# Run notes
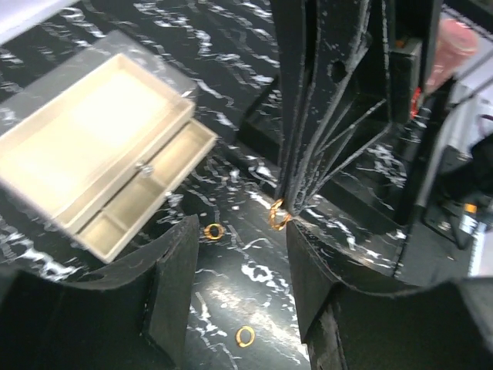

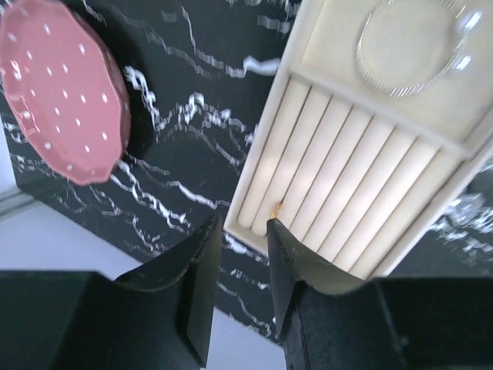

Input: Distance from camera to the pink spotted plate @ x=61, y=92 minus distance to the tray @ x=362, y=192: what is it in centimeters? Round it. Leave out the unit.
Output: 12
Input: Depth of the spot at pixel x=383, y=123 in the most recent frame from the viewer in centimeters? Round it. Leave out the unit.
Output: 19
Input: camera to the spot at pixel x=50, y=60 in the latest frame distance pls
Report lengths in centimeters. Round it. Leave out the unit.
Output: 32
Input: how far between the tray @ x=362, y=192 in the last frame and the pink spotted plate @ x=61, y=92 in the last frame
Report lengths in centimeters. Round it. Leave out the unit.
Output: 33
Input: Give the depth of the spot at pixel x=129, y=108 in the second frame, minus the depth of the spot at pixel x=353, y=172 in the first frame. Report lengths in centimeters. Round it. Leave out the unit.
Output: -22
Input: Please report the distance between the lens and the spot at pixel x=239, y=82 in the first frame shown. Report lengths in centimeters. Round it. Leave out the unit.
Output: 54
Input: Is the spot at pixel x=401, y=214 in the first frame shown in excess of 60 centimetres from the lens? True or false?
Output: False
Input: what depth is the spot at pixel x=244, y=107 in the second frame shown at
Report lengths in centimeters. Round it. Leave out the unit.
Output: 25
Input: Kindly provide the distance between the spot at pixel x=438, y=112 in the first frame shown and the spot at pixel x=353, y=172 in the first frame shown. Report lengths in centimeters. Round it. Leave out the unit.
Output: 27
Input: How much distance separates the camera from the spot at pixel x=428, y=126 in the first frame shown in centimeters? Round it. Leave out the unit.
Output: 62
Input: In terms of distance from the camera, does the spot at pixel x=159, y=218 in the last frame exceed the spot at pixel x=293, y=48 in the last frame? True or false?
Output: True
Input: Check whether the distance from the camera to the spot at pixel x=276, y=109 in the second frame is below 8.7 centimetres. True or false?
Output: False
